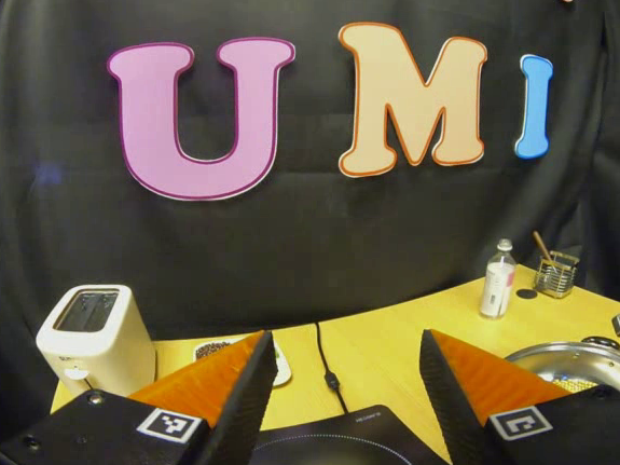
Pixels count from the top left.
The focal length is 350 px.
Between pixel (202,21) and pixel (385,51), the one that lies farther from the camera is pixel (385,51).
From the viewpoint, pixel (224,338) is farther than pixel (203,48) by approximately 17cm.
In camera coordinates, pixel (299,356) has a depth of 57cm.
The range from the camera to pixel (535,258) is 84cm.
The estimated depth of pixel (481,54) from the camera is 53cm.
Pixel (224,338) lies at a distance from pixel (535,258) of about 84cm.
